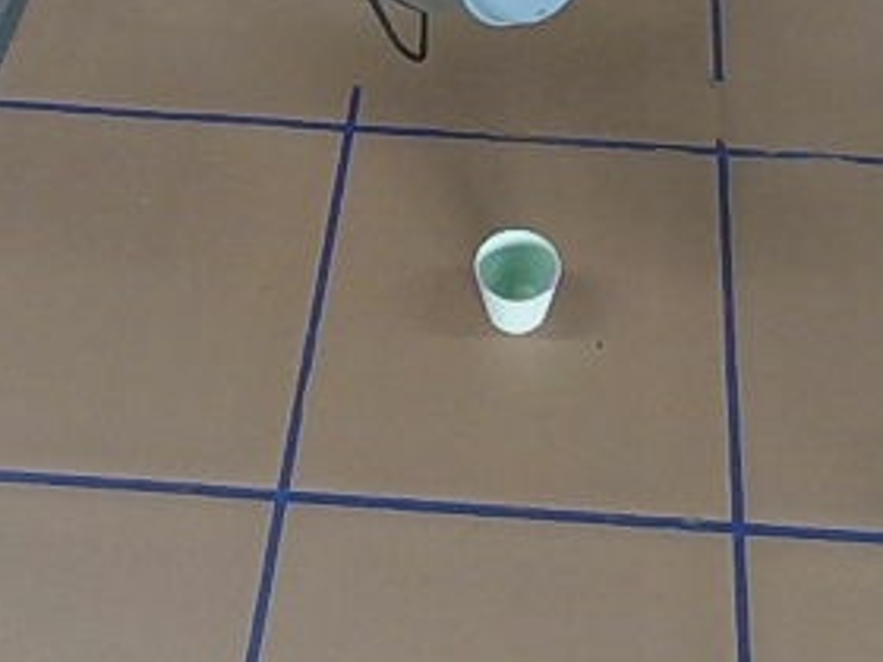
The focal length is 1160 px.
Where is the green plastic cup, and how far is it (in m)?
(518, 269), 1.126 m
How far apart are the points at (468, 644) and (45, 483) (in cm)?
39.9
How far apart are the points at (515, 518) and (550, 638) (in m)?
0.102
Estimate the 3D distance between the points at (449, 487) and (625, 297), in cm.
25.2
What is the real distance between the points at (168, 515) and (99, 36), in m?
0.577
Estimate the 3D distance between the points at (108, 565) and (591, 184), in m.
0.579
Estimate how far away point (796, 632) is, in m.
0.956
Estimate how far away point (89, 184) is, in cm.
121.2
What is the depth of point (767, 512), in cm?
101.3
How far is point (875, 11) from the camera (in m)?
1.353
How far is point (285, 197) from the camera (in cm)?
120.0
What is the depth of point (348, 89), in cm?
128.4
